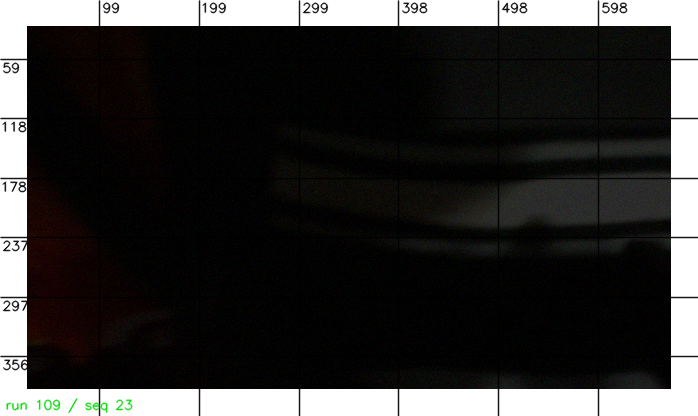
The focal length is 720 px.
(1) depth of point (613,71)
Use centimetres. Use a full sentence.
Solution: Measured from the camera, point (613,71) is 28.5 cm away.
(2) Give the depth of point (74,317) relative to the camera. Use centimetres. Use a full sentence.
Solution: Judging by eye, point (74,317) is 24.1 cm from the camera.
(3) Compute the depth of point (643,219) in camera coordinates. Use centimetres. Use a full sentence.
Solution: The z-distance from the camera to point (643,219) is 23.4 cm.
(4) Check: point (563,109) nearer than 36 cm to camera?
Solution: Yes
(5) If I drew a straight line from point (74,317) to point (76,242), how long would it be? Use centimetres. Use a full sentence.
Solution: As the crow flies, point (74,317) to point (76,242) is 3.5 cm.
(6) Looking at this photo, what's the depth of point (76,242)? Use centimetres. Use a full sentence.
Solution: In this image, the depth of point (76,242) is roughly 22.0 cm.
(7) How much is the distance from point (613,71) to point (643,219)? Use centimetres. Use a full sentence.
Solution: From point (613,71) to point (643,219) it is 7.6 cm.
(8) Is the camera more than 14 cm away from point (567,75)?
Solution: Yes
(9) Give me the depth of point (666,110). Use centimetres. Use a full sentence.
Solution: Point (666,110) sits 29.4 cm from the camera.
